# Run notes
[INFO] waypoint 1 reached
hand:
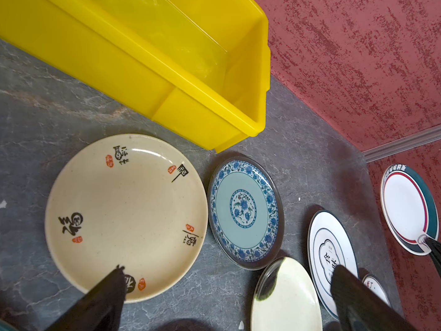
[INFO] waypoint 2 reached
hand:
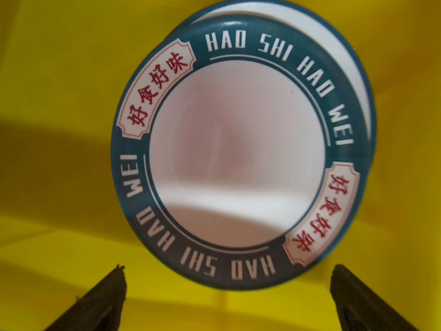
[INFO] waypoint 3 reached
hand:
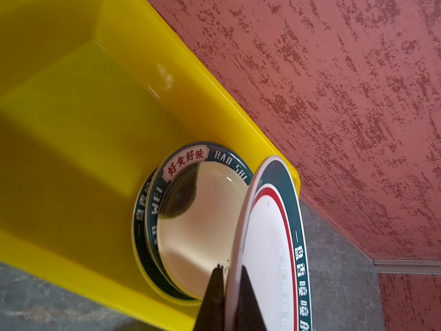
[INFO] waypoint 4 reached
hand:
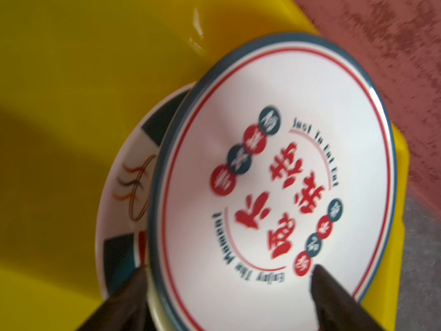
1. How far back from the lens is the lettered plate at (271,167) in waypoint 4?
Around 0.146 m.
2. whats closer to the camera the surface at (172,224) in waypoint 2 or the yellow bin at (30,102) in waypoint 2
The surface at (172,224) in waypoint 2 is in front.
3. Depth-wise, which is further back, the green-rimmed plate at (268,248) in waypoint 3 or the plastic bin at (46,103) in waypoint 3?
The plastic bin is further.
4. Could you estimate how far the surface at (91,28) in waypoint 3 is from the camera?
It's roughly 0.255 m from the lens.
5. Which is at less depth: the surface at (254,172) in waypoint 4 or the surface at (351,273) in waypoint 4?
The surface at (254,172) in waypoint 4, it seems.
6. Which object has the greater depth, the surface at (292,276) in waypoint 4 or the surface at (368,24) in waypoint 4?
The more distant is the surface at (368,24) in waypoint 4.
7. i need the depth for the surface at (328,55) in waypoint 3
Approximately 0.278 m.
